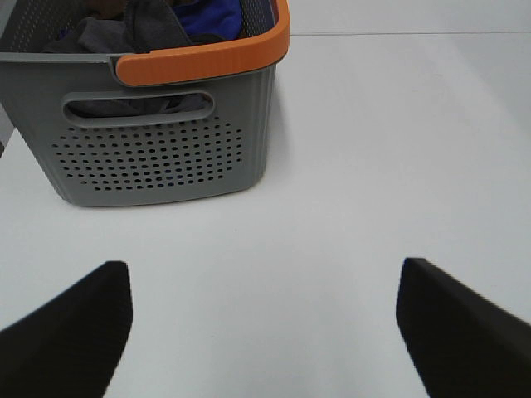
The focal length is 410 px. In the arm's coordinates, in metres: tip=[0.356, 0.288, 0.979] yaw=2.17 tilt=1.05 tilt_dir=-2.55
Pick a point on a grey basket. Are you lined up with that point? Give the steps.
Grey basket: pixel (166, 157)
Going straight down, the gripper lands: below the picture
Gap right in the picture ≈ -0.087 m
Gap up in the picture ≈ 0.217 m
Picture right, in the arm's axes = (cos(yaw), sin(yaw)) = (cos(2.17), sin(2.17)) = (-0.564, 0.826)
Picture up, in the arm's axes = (-sin(yaw), cos(yaw)) = (-0.826, -0.564)
Move = gap right * picture right + gap up * picture up = -0.087 * (-0.564, 0.826) + 0.217 * (-0.826, -0.564) = (-0.130, -0.194) m
Target = tip + move = (0.356, 0.288) + (-0.130, -0.194) = (0.226, 0.094) m
Length of the move = sqrt((-0.130)^2 + (-0.194)^2) = 0.234 m
Lined up (within 0.02 m)? 0.234 >= 0.02, so no
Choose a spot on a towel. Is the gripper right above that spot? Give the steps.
Towel: pixel (124, 31)
Going straight down, the gripper lands: below the picture
Gap right in the picture ≈ -0.151 m
Gap up in the picture ≈ 0.376 m
Picture right, in the arm's axes = (cos(yaw), sin(yaw)) = (cos(2.17), sin(2.17)) = (-0.564, 0.826)
Picture up, in the arm's axes = (-sin(yaw), cos(yaw)) = (-0.826, -0.564)
Move = gap right * picture right + gap up * picture up = -0.151 * (-0.564, 0.826) + 0.376 * (-0.826, -0.564) = (-0.225, -0.337) m
Target = tip + move = (0.356, 0.288) + (-0.225, -0.337) = (0.131, -0.049) m
Length of the move = sqrt((-0.225)^2 + (-0.337)^2) = 0.405 m
Lined up (within 0.02 m)? 0.405 >= 0.02, so no
